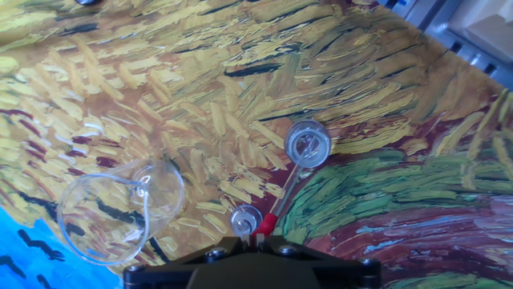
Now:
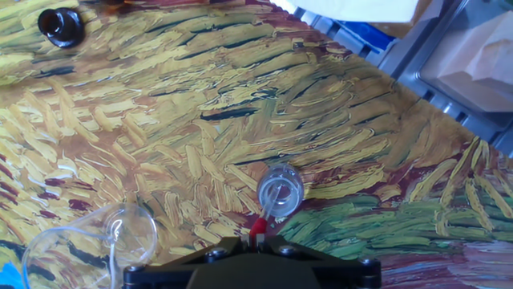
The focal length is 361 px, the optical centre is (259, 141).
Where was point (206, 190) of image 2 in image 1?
[231, 147]
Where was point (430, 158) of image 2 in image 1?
[457, 111]
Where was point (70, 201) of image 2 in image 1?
[98, 159]
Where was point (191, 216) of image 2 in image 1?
[217, 172]
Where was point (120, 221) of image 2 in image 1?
[148, 177]
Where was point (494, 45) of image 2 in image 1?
out of view
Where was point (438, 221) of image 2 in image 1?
[464, 175]
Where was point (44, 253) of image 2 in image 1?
[73, 209]
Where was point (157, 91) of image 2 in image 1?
[180, 48]
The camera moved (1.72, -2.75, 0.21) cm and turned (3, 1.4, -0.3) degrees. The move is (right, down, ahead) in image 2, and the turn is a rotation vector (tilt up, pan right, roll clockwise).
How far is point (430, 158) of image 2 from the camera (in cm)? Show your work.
Same point in image 1: (457, 111)
Lens distortion: small
Corrected for the turn = (457, 111) rotated by (-3, -1.4, 0.3) degrees = (445, 131)
Parallax in y = 131 − 158 = -27 px
Pixels from centre = 131 − 141 = -10 px
Depth = (focal length × move down − pixels from centre × move ahead) / parallax = (361 × (-2.75) − (-10) × 0.21) / (-27) = (-992.75 − (-2.1)) / (-27) = -990.65 / (-27) = 36.7 cm
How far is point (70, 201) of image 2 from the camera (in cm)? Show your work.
Same point in image 1: (98, 159)
Lens distortion: small
Corrected for the turn = (98, 159) rotated by (-3, -1.4, 0.3) degrees = (86, 177)
Parallax in y = 177 − 201 = -24 px
Pixels from centre = 177 − 141 = 36 px
Depth = (focal length × move down − pixels from centre × move ahead) / parallax = (361 × (-2.75) − 36 × 0.21) / (-24) = (-992.75 − 7.56) / (-24) = -1000.31 / (-24) = 41.7 cm
